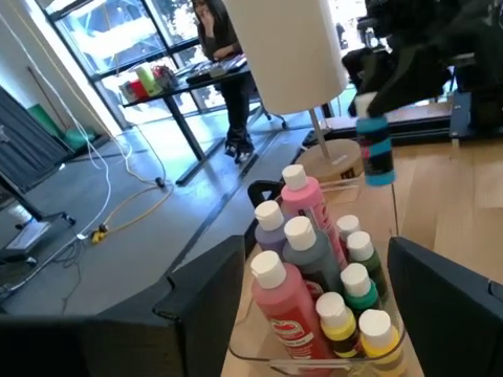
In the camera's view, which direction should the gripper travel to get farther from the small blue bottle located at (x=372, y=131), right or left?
Left
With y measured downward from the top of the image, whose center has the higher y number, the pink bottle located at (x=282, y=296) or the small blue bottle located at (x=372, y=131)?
The pink bottle
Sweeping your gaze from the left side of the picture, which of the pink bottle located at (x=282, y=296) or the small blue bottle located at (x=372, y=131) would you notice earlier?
The pink bottle
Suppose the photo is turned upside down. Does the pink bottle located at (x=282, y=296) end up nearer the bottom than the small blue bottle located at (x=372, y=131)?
No
